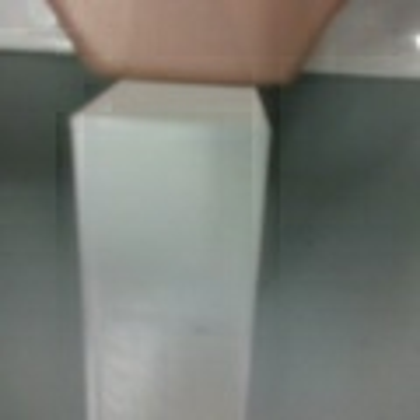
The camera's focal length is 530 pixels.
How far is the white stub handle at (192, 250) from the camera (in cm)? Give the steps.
Actual size ≈ 1.8 cm
Edges: (82, 250), (257, 250)
Size in pixels = 257 − 82 = 175 px
Depth = focal length × actual size / size in pixels = 530 × 1.8 / 175 = 5.5 cm
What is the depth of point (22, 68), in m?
0.126
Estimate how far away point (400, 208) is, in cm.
13.4
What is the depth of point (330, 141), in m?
0.129
